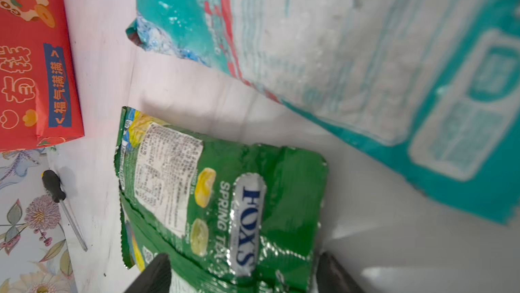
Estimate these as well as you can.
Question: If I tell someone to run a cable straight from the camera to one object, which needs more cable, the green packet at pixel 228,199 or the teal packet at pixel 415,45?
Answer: the green packet

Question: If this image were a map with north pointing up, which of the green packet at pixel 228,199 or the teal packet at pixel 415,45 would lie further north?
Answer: the teal packet

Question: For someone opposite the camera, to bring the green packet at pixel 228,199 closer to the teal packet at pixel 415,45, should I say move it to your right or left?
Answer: left

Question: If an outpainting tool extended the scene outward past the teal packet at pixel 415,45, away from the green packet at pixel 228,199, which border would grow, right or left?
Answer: right

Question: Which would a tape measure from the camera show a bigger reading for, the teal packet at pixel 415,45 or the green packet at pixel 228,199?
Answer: the green packet

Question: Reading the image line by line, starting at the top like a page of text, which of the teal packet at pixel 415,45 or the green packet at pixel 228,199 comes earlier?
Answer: the teal packet

